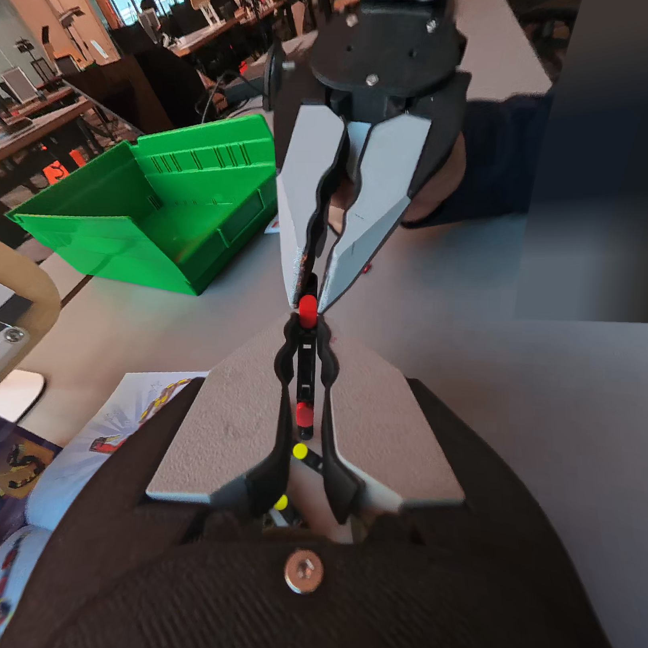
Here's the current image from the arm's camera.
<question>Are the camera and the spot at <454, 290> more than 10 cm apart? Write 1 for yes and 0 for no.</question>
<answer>1</answer>
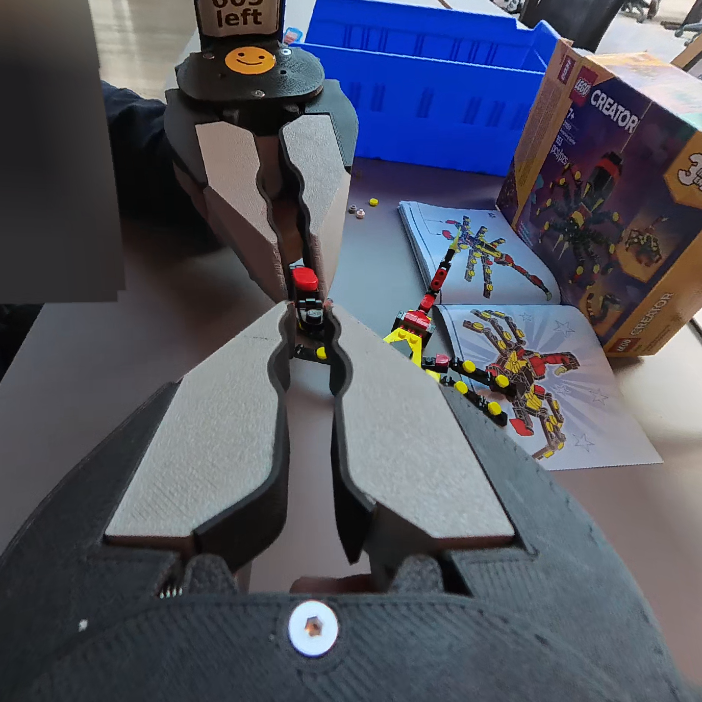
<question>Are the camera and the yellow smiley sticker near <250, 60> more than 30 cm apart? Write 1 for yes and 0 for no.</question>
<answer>0</answer>
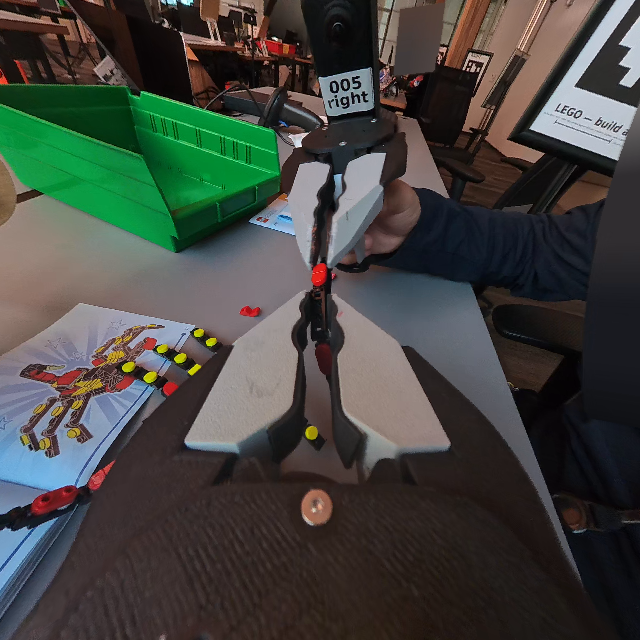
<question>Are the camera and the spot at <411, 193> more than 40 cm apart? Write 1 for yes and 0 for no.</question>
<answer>0</answer>
